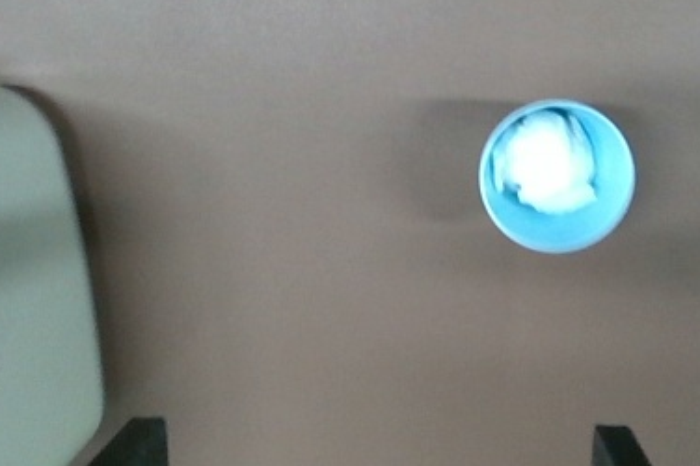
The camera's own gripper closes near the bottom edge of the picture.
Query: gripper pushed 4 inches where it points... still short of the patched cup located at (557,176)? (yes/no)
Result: Yes
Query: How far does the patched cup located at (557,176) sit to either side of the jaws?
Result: 8.5 centimeters to the right
